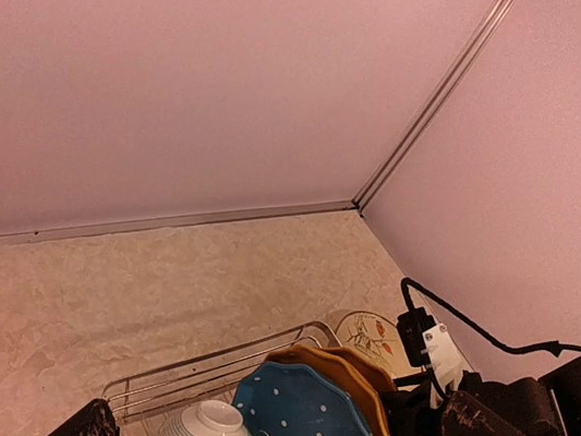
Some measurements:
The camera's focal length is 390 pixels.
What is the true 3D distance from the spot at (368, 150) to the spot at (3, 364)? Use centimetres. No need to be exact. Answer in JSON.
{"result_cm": 83}
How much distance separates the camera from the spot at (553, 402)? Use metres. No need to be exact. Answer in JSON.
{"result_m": 0.21}
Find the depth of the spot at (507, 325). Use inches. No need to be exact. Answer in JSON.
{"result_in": 30}
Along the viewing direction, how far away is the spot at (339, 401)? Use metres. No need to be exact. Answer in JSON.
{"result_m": 0.34}
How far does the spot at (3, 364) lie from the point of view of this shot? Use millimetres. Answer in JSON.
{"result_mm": 348}
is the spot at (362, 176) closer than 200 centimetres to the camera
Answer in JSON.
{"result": true}
